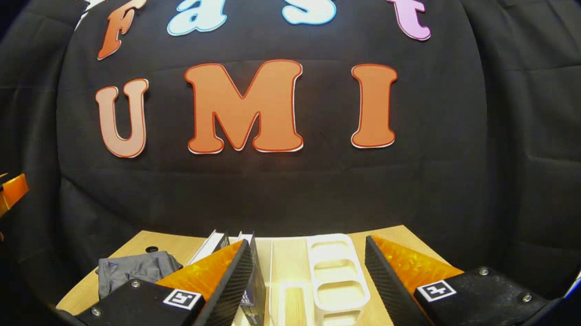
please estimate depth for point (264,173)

~26.1 in

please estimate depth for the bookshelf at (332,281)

~13.8 in

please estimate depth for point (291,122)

~24.3 in

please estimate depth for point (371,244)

~4.9 in

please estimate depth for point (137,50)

~21.6 in

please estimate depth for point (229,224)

~28.5 in

